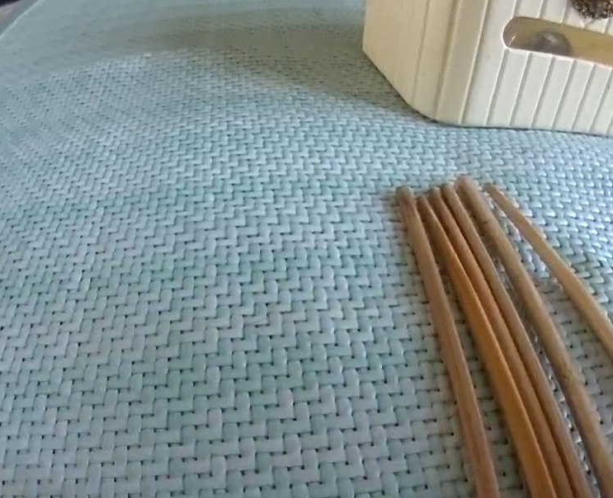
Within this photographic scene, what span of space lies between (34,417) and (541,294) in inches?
6.97

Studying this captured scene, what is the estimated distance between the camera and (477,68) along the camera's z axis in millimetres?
237

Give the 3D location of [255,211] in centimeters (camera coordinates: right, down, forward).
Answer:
(-2.0, -1.5, 20.1)

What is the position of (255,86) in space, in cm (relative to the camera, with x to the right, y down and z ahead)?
(-2.9, -9.7, 29.0)

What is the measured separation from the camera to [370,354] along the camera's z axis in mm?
152

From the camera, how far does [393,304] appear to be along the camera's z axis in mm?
167

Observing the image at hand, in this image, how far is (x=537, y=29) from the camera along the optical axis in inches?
8.82

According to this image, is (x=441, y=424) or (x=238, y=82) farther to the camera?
(x=238, y=82)

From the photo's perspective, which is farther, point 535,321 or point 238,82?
point 238,82

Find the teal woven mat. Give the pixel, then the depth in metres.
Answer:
[148, 314], 0.162 metres

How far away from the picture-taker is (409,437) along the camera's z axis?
13.1 centimetres

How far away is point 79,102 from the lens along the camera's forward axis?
0.283m

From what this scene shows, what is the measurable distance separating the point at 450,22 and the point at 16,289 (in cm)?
22.2

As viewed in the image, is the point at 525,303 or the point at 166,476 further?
the point at 525,303

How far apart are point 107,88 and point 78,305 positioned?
183 mm

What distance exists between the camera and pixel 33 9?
0.493 meters

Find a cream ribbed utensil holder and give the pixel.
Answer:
(520,43)

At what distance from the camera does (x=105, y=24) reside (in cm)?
40.4

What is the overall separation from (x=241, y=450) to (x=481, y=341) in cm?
8.1
